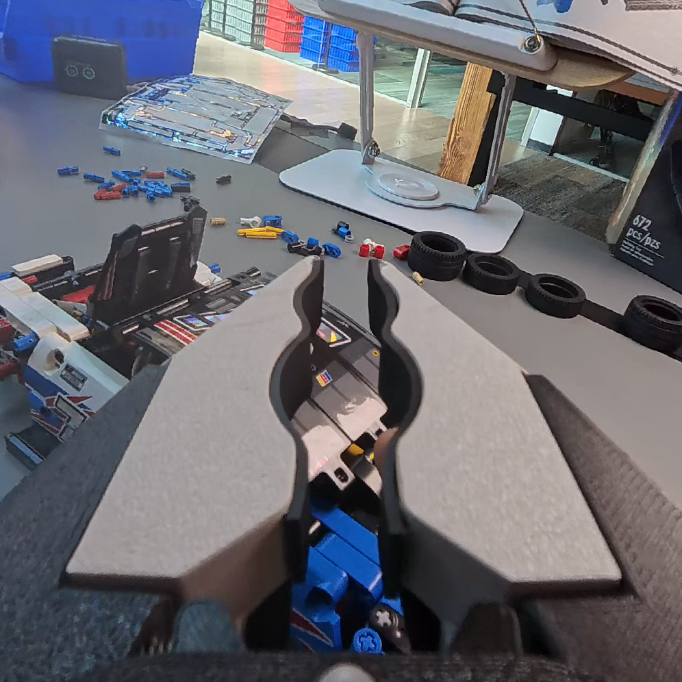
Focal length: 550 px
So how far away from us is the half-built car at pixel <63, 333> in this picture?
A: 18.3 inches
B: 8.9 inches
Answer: B
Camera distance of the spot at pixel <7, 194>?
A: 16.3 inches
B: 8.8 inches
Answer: A
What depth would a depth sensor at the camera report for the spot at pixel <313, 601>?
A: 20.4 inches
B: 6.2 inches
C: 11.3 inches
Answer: B
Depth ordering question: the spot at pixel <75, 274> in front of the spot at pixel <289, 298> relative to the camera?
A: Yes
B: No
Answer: B
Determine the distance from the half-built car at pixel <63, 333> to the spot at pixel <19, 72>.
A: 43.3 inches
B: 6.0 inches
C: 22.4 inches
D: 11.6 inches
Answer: C
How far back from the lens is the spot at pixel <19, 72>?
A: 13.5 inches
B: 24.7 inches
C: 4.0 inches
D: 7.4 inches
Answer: B
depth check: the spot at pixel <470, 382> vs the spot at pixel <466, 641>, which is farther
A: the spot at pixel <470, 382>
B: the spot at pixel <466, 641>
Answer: A
